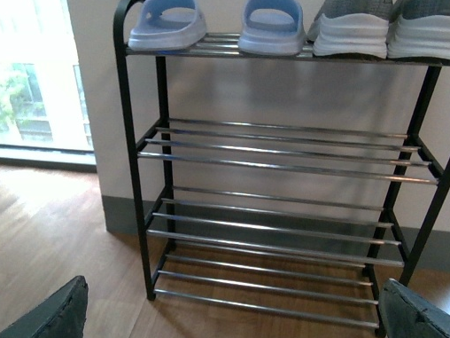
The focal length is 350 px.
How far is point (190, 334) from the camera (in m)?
0.70
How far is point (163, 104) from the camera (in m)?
0.71
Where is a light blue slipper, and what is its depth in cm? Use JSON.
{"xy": [174, 34], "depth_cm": 48.7}
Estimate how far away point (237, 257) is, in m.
0.88
